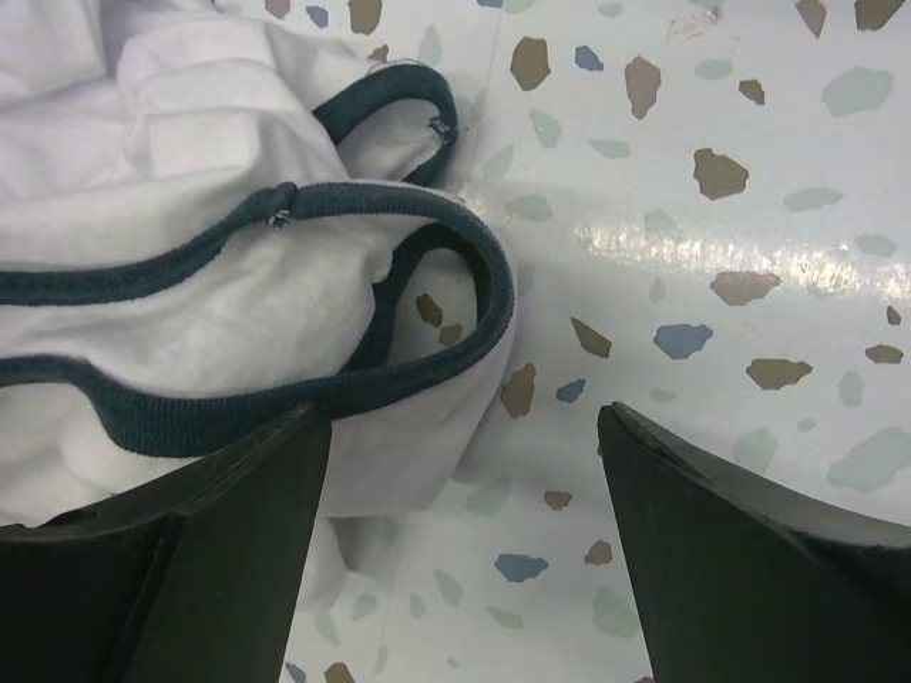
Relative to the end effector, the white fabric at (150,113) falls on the left.
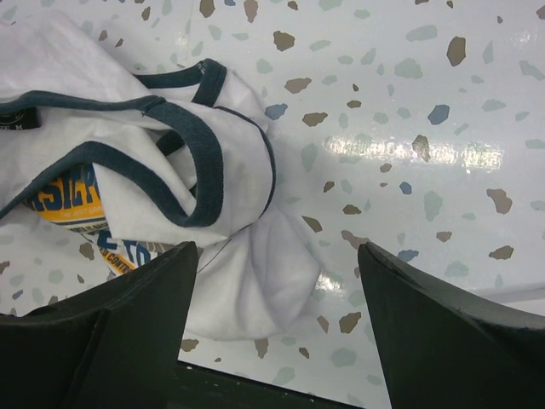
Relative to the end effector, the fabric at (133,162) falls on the left.
